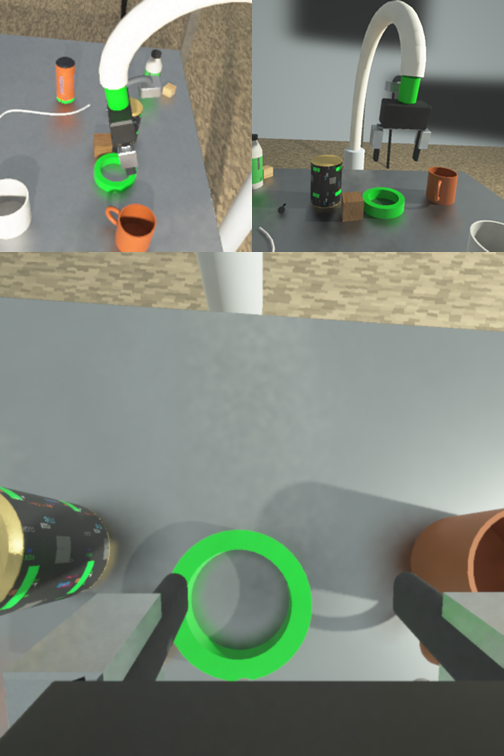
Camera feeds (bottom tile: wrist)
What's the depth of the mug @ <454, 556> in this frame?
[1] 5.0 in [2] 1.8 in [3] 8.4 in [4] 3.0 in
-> 3
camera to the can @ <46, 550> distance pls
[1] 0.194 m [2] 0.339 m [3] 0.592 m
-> 1
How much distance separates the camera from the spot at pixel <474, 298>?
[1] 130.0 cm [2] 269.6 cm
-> 1
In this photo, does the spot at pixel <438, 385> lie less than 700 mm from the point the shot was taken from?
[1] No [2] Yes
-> 2
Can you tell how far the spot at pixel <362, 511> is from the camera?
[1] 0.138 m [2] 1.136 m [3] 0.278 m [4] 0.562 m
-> 3
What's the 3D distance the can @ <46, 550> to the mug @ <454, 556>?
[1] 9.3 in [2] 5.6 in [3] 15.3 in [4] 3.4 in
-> 1
